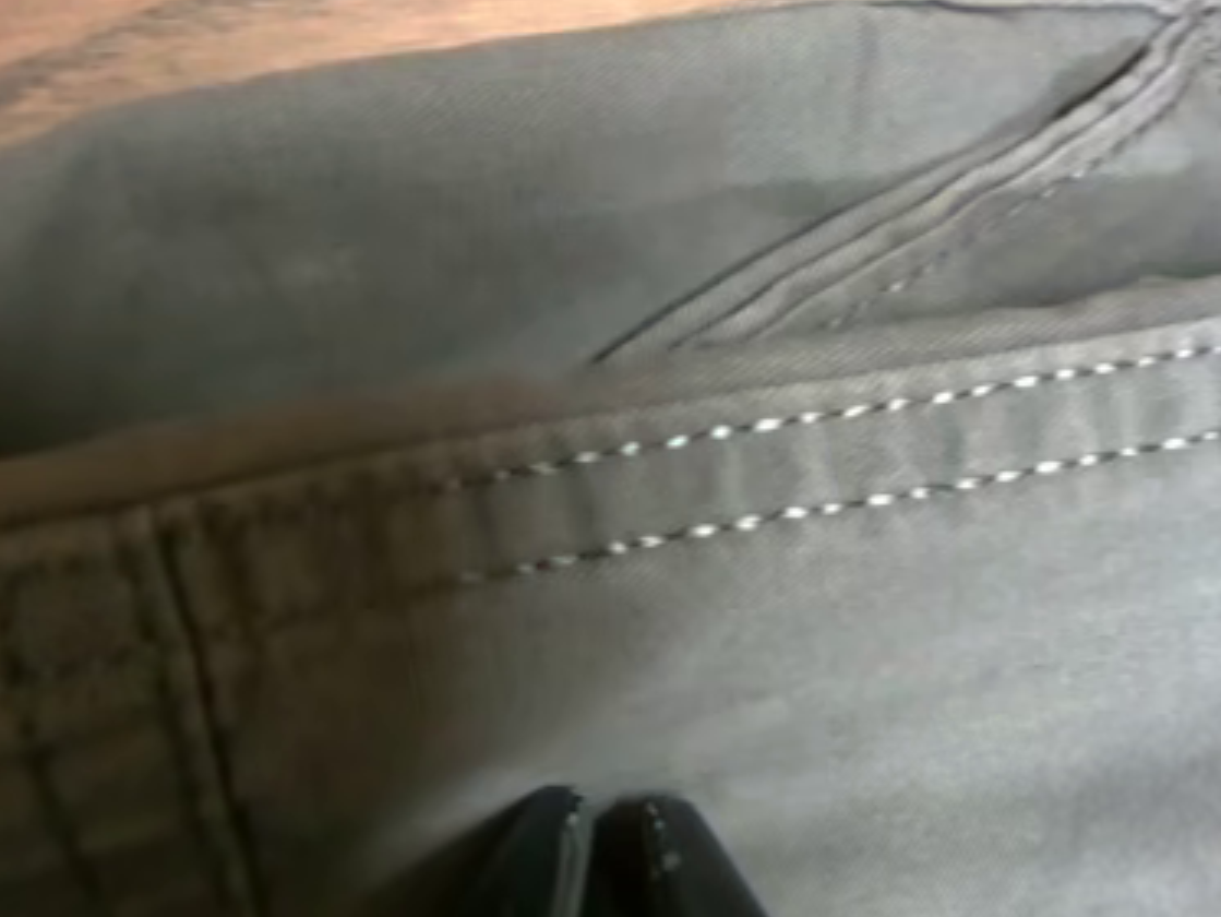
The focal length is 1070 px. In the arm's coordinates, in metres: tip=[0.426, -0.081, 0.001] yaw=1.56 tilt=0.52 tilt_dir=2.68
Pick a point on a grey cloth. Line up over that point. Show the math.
Grey cloth: at (895, 417)
Going straight down, the gripper lands at: (583, 807)
Gap right in the image ~ 0.035 m
Gap up in the image ~ 0.040 m
Image right, in the arm's axes = (cos(yaw), sin(yaw)) = (cos(1.56), sin(1.56)) = (0.011, 1.000)
Image up, in the arm's axes = (-sin(yaw), cos(yaw)) = (-1.000, 0.011)
Move = gap right * image right + gap up * image up = 0.035 * (0.011, 1.000) + 0.040 * (-1.000, 0.011) = (-0.040, 0.035) m
Goal = tip + move = (0.426, -0.081) + (-0.040, 0.035) = (0.386, -0.046) m
Distance to move = sqrt((-0.040)**2 + 0.035**2) = 0.053 m
Already lined up (within 0.02 m)? 0.053 >= 0.02, so no
